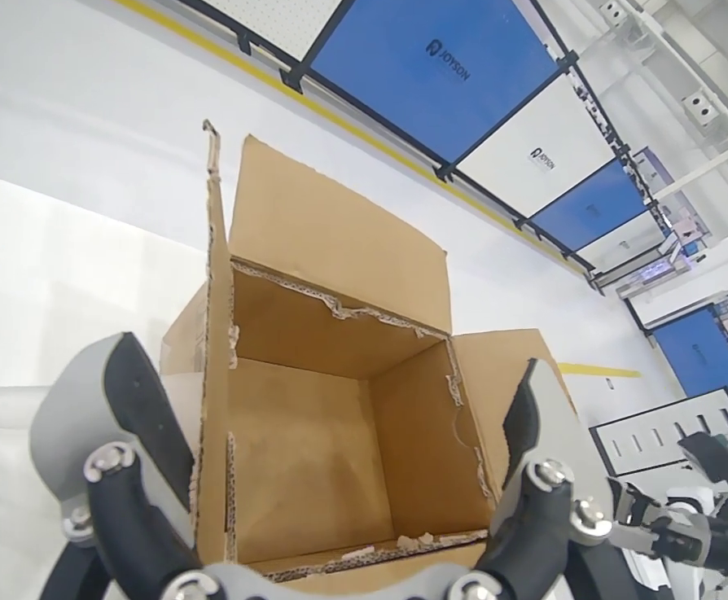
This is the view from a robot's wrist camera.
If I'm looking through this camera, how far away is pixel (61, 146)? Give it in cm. 113.2 cm
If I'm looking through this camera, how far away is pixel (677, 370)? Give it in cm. 582.1 cm
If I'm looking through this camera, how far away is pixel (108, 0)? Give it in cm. 162.3 cm
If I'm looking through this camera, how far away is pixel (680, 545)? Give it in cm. 39.0 cm
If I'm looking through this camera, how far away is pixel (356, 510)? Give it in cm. 45.0 cm
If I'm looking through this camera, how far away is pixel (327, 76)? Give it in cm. 240.2 cm
